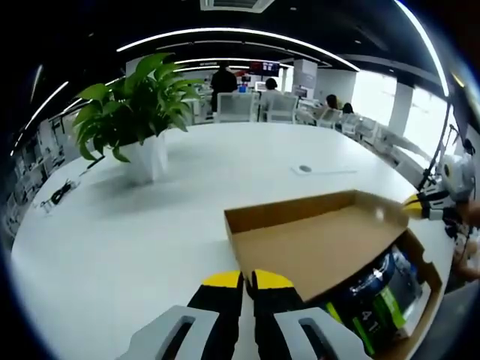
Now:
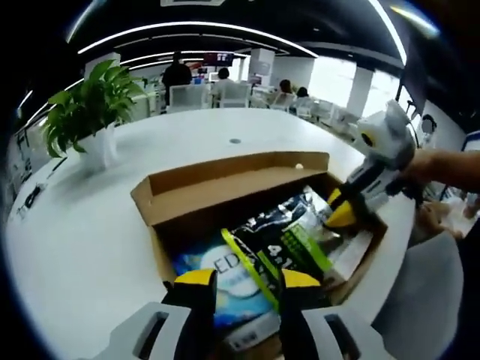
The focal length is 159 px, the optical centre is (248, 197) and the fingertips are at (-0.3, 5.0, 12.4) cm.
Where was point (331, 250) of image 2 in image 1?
[406, 308]
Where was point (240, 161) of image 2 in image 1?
[322, 201]
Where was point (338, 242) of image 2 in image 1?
[412, 301]
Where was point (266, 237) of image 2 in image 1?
[362, 303]
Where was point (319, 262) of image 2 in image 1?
[396, 321]
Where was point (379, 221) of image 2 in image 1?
[438, 277]
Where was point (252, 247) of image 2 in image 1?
[350, 314]
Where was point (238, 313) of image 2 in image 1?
out of view
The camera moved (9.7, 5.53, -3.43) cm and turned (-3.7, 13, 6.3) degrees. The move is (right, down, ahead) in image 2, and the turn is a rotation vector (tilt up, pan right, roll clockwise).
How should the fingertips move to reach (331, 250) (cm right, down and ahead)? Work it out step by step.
Same point in image 1: (406, 308)
Lens distortion: too large to triangulate
Depth ≈ 17.8 cm
Right of the camera ≈ 10.8 cm
Down from the camera ≈ 6.9 cm
Offset = (right, down, depth) - fingertips = (10.8, 6.9, 17.8) - (-0.3, 5.0, 12.4) = (11.1, 1.9, 5.4) cm
Is that point where the fingertips would close? no
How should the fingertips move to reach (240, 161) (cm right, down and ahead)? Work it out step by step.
Same point in image 1: (322, 201)
Lens distortion: too large to triangulate
Depth ≈ 34.5 cm
Right of the camera ≈ -1.9 cm
Down from the camera ≈ -7.9 cm
Offset = (right, down, depth) - fingertips = (-1.9, -7.9, 34.5) - (-0.3, 5.0, 12.4) = (-1.6, -12.9, 22.1) cm
Is that point where the fingertips would close? no
